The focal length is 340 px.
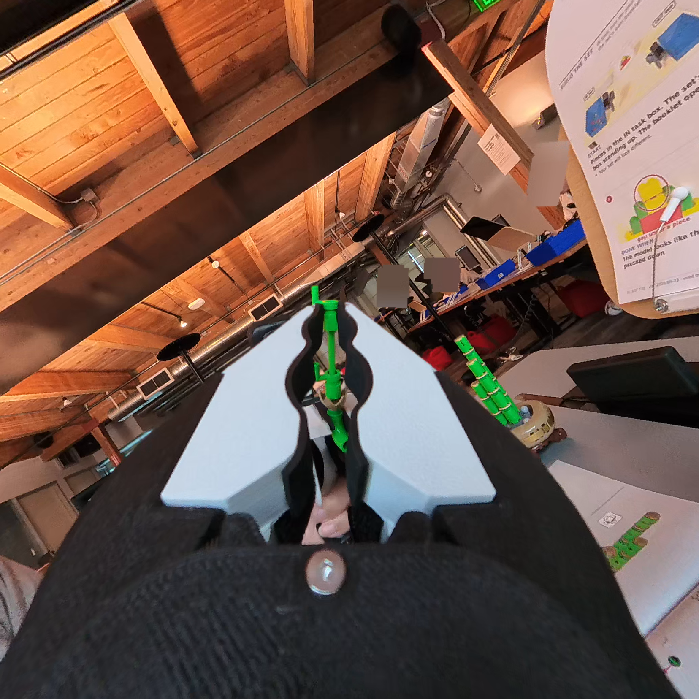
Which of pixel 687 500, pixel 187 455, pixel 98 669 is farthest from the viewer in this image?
pixel 687 500

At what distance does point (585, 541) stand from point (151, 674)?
0.07 m

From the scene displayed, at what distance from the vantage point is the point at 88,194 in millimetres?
2731

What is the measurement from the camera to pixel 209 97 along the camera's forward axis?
2.77 metres

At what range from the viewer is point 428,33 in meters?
3.11

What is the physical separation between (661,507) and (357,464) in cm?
36.5

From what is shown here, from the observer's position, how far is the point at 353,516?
0.24m

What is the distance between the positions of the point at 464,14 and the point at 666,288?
434.4 centimetres

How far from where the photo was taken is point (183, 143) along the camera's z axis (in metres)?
2.71

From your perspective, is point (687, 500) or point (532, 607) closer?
point (532, 607)

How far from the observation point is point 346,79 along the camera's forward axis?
3059 mm

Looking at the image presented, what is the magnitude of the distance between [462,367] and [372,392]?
4529mm

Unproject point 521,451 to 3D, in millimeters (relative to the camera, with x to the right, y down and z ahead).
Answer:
(36, 22, 76)

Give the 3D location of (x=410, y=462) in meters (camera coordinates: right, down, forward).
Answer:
(0.012, 0.023, 0.072)

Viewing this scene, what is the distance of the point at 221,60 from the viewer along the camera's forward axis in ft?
8.44

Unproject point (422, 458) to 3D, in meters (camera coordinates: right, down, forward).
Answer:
(0.015, 0.022, 0.073)

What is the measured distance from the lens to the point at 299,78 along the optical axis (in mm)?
3023

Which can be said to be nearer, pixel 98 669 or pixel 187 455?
pixel 98 669

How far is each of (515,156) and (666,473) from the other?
360.3 cm

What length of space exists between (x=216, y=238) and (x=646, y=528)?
319.8 centimetres

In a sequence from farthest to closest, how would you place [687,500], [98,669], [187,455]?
1. [687,500]
2. [187,455]
3. [98,669]

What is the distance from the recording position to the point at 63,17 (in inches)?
57.48

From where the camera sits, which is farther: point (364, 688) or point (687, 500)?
point (687, 500)
